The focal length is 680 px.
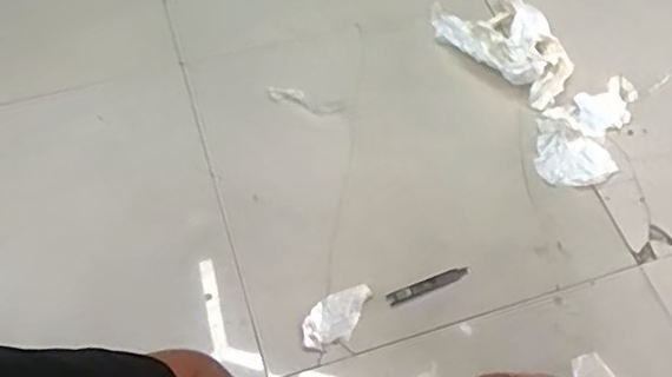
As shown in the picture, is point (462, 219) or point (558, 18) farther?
point (558, 18)

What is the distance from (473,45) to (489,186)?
270 mm

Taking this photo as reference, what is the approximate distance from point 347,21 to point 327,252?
0.506m

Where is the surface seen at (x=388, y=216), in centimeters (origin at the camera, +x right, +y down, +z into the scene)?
(8.6, 4.5, 112.2)

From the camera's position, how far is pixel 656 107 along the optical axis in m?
1.230

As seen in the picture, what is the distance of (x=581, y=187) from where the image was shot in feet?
3.774

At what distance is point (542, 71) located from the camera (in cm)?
121.5

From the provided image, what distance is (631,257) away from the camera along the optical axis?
109.6 cm

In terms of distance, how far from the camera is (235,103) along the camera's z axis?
124.7 centimetres

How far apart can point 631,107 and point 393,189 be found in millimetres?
469

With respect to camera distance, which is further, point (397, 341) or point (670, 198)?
point (670, 198)

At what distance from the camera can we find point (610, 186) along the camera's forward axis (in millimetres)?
1151

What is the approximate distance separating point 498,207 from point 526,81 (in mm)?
244

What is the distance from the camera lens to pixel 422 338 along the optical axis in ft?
3.323

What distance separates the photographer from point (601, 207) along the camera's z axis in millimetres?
1138

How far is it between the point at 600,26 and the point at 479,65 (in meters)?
0.278

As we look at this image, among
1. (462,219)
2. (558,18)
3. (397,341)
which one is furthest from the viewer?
(558,18)

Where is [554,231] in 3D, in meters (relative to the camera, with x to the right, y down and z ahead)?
(0.359, 0.071, 1.123)

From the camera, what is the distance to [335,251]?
3.593 ft

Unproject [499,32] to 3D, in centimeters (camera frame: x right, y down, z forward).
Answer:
(30.1, -28.8, 126.0)

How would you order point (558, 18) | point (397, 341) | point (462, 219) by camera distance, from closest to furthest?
point (397, 341)
point (462, 219)
point (558, 18)

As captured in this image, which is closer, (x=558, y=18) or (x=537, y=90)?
(x=537, y=90)

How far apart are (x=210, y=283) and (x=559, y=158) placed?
619mm
